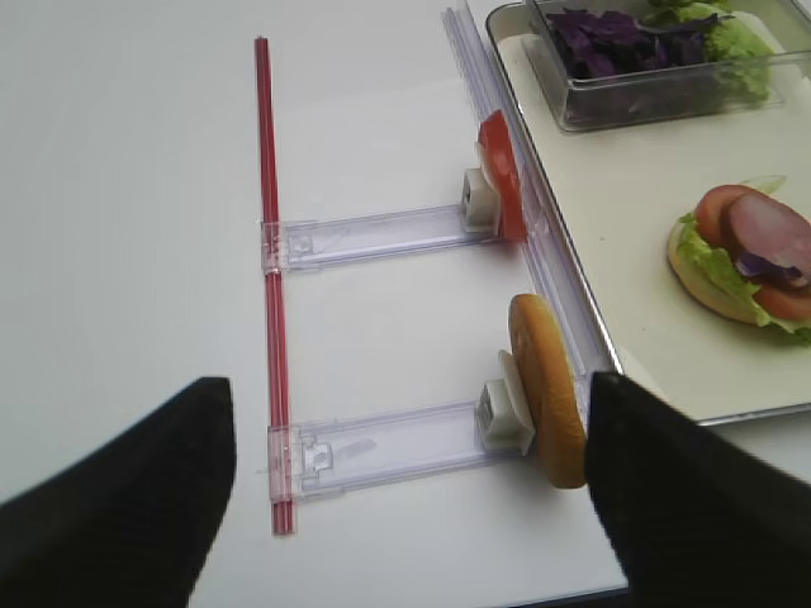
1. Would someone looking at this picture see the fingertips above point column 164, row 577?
yes
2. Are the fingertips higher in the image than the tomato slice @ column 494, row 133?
no
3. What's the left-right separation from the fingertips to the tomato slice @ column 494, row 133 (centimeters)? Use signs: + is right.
+5.6
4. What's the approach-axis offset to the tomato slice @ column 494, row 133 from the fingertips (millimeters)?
282
